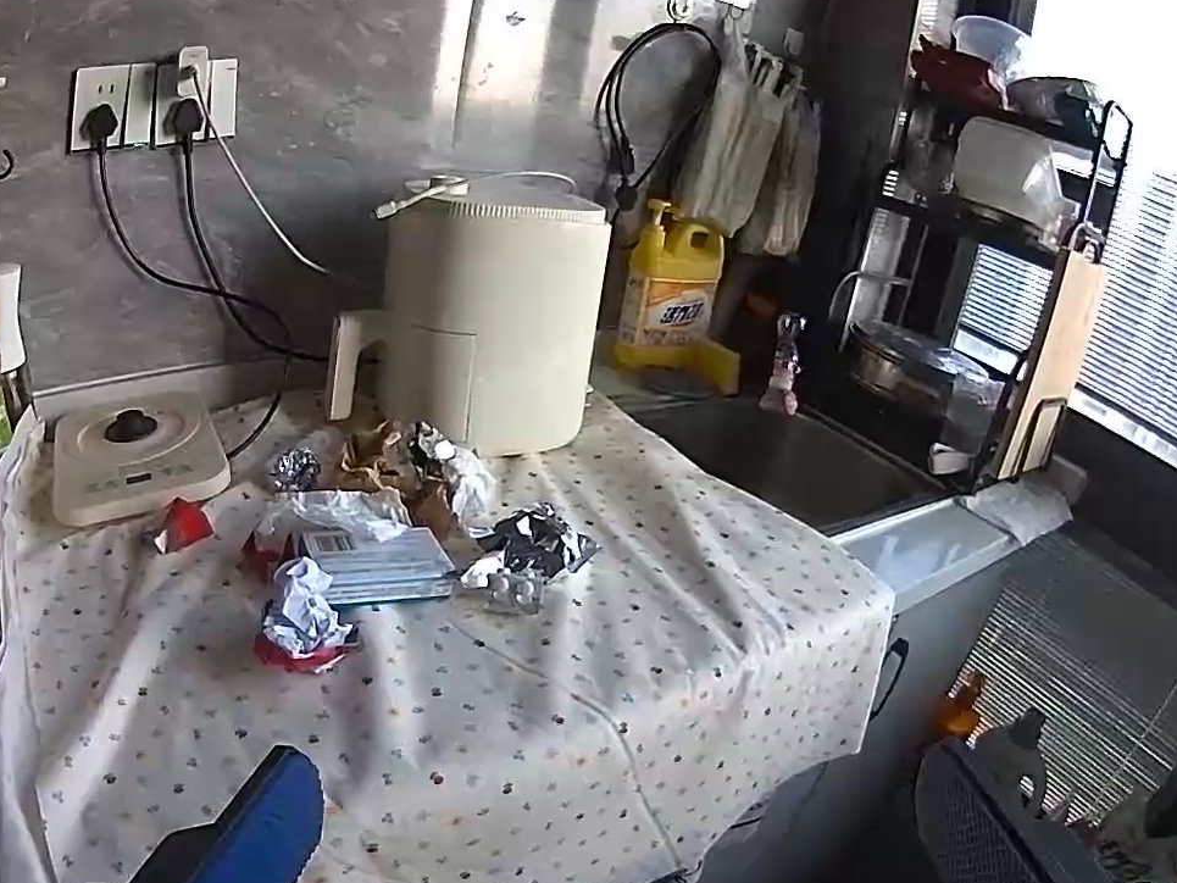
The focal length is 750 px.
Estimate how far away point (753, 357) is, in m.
1.110
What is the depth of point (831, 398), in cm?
103.0
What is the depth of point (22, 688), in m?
0.371
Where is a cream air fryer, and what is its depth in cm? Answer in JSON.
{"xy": [483, 334], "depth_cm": 66.6}
